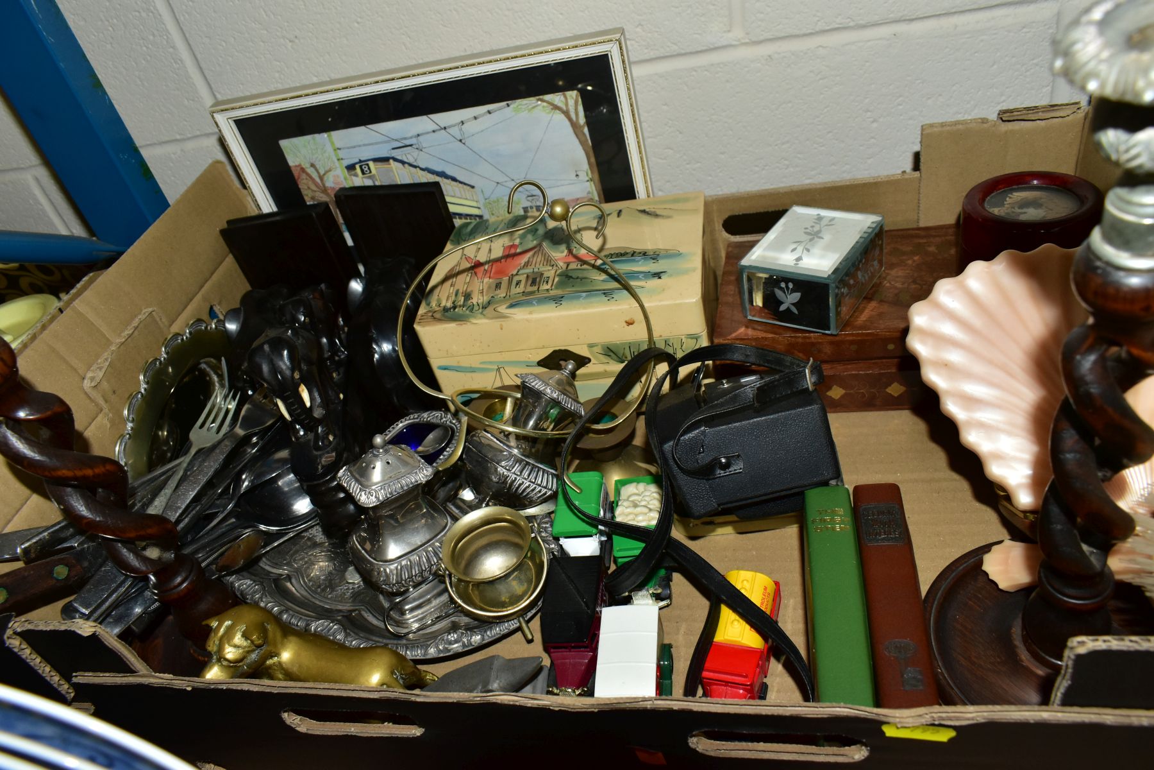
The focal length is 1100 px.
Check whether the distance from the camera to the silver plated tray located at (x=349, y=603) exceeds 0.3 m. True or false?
true

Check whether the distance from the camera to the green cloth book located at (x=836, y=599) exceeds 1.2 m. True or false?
false

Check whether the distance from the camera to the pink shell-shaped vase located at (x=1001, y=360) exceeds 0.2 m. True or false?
true

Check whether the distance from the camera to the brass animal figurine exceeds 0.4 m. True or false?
true

